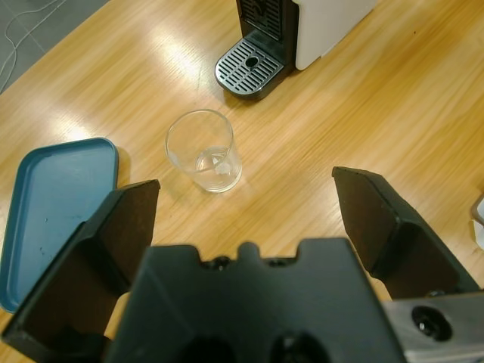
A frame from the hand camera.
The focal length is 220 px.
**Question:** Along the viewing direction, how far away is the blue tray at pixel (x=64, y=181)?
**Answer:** 0.335 metres

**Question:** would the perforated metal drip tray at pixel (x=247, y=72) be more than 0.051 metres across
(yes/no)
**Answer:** yes

